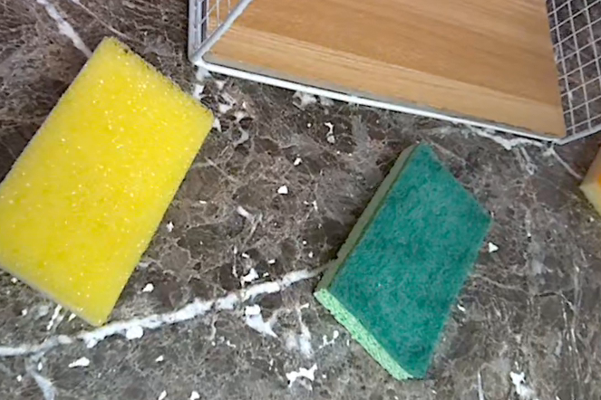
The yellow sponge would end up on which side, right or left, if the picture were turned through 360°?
Left
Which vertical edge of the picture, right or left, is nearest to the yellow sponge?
Left
